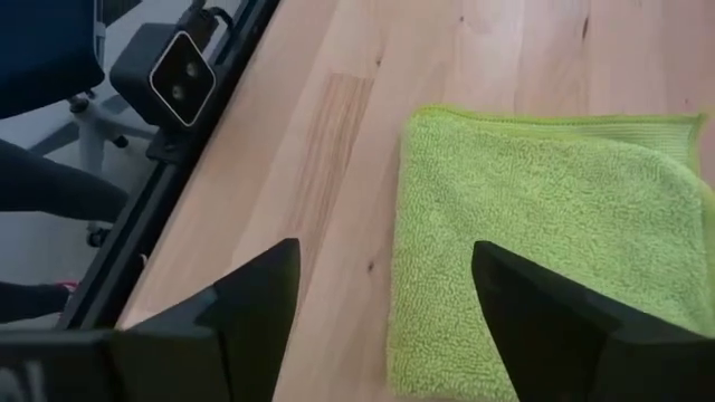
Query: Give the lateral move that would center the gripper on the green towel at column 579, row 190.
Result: 11.1 cm to the right.
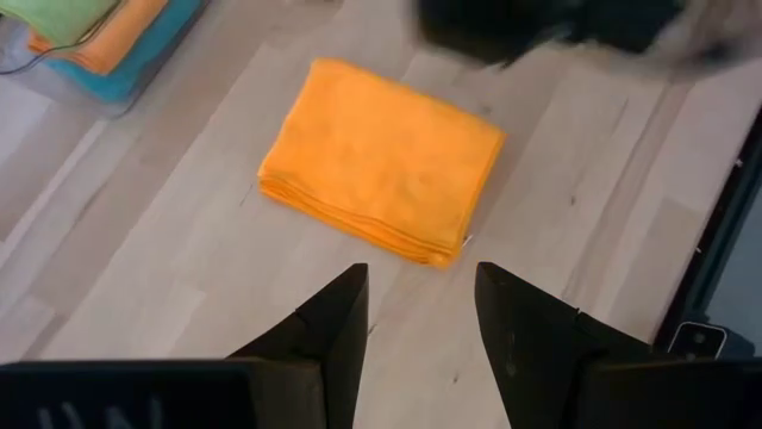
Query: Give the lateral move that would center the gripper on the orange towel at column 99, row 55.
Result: 24.8 cm to the left.
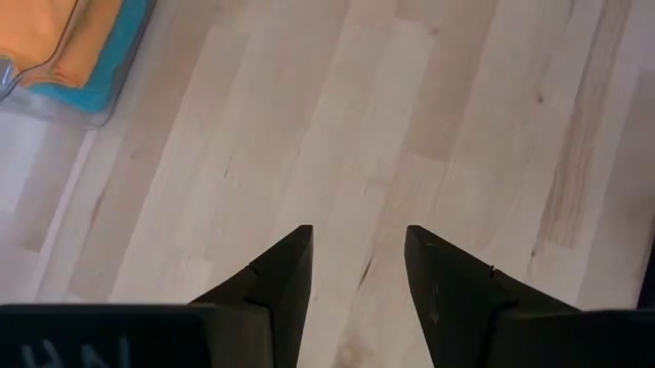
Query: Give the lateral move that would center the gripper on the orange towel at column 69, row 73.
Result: 24.9 cm to the left.
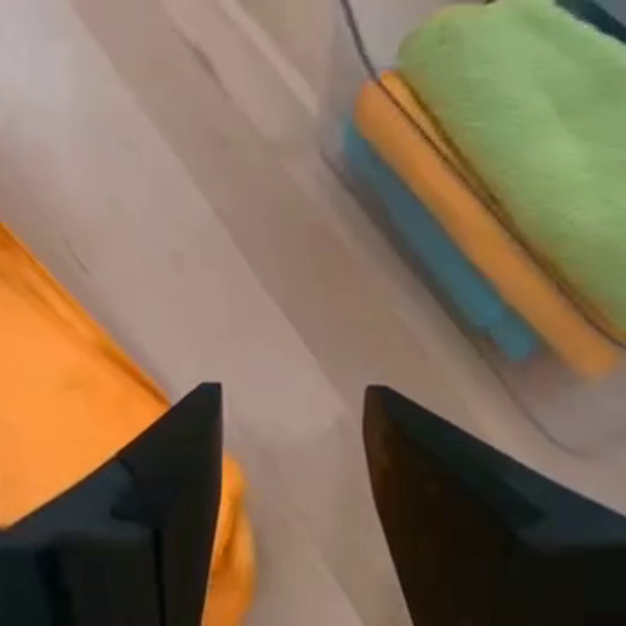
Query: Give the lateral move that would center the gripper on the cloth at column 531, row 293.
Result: 10.3 cm to the right.
